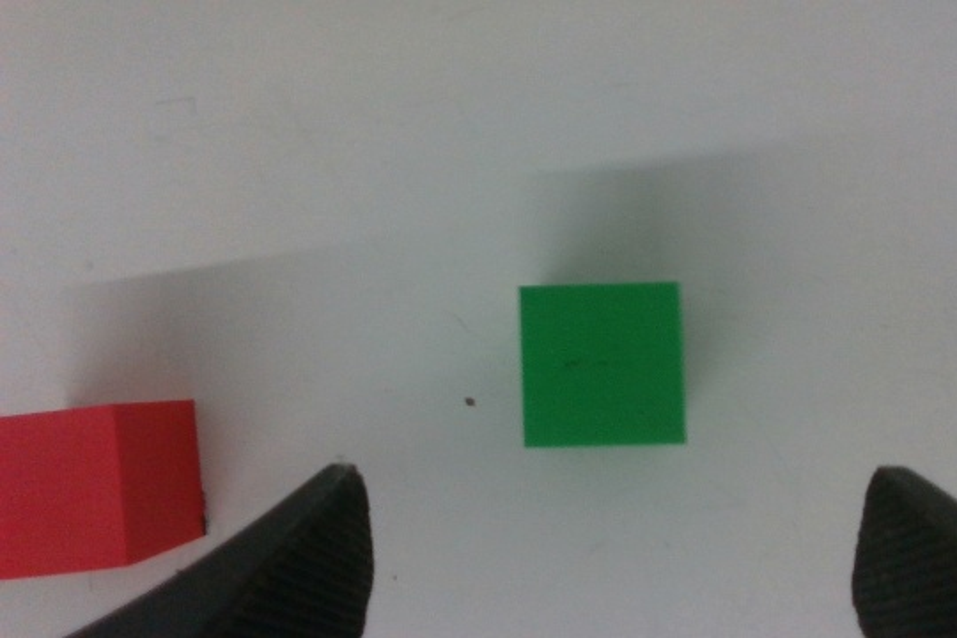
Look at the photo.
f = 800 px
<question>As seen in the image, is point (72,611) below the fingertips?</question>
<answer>Yes.</answer>
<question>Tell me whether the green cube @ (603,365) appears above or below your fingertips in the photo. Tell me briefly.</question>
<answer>The green cube @ (603,365) appears above the fingertips in the photo.</answer>
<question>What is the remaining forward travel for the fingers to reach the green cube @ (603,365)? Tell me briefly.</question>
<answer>The gripper's remaining advance to be level with the green cube @ (603,365) is 4.9 in.</answer>
